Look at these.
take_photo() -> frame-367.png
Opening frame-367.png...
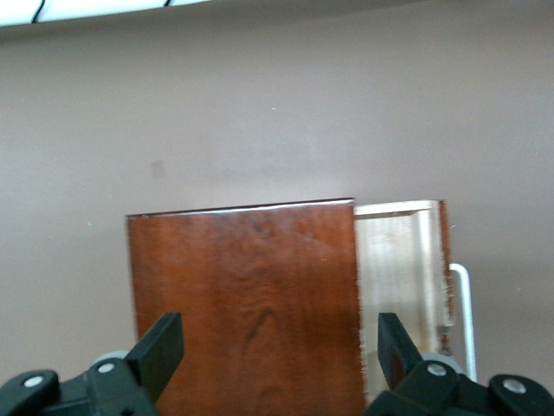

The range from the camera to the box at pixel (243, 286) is 37.1 centimetres.
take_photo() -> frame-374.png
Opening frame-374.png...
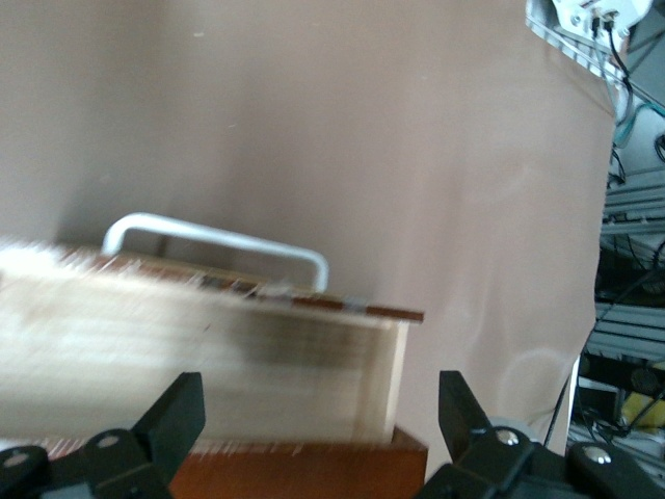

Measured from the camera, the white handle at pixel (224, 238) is 45.7 centimetres away.
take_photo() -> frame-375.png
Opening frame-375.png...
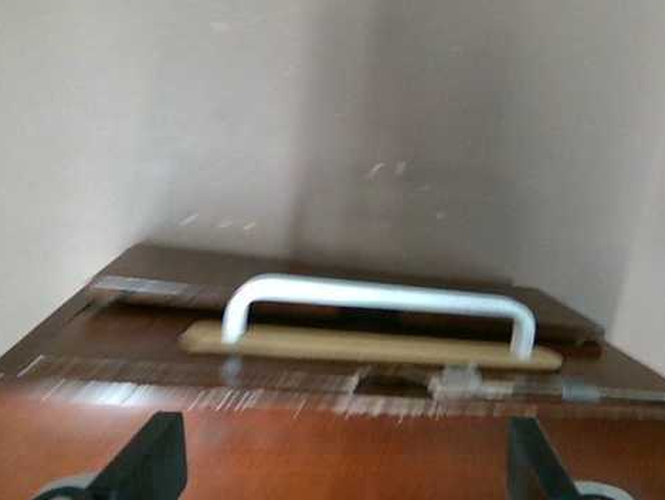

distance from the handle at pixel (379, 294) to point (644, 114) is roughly 31.8 centimetres
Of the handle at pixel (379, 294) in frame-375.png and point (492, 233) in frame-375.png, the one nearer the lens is the handle at pixel (379, 294) in frame-375.png.
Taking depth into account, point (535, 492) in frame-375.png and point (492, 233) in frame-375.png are 34.7 centimetres apart.
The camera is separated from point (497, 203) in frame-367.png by 53.2 centimetres.
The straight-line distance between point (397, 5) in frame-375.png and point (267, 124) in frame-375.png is 13.1 centimetres.
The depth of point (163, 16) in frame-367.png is 58.6 centimetres.
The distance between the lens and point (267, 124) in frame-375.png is 41.3 centimetres.
